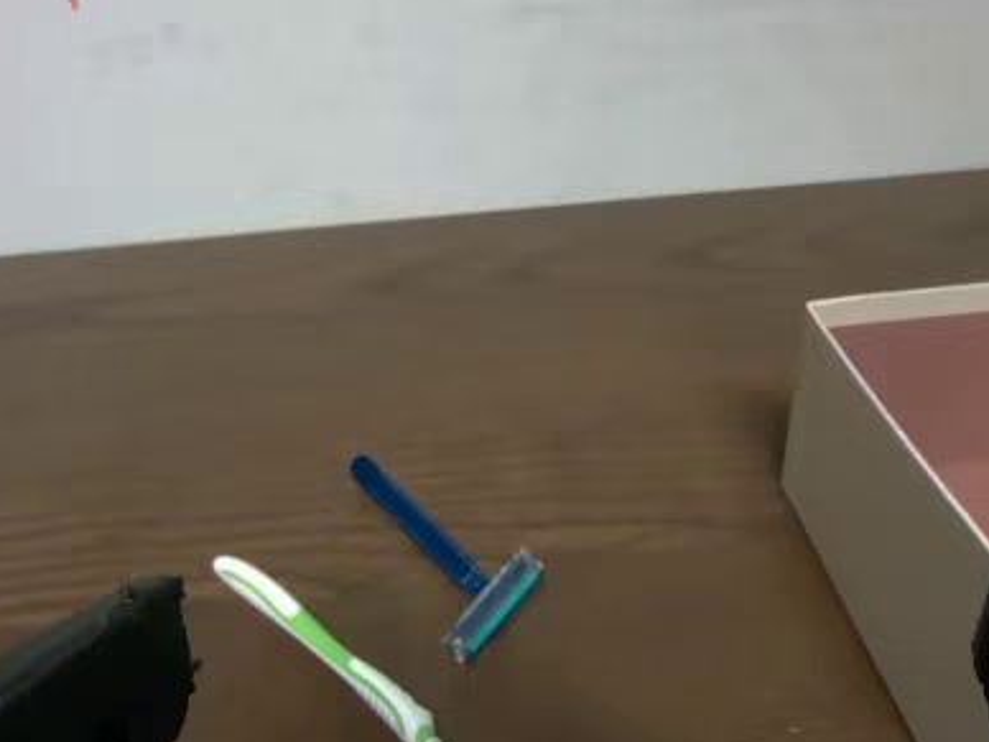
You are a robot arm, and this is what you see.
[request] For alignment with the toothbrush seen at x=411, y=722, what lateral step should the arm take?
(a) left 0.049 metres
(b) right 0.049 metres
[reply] a
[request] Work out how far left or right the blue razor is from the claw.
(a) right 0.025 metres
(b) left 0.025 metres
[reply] b
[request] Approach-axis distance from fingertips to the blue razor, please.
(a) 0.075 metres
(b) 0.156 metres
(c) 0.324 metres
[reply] b
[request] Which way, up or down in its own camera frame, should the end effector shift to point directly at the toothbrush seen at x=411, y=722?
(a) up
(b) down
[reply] b
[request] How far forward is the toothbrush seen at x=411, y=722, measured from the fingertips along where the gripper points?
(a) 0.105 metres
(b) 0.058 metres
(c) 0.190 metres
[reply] a
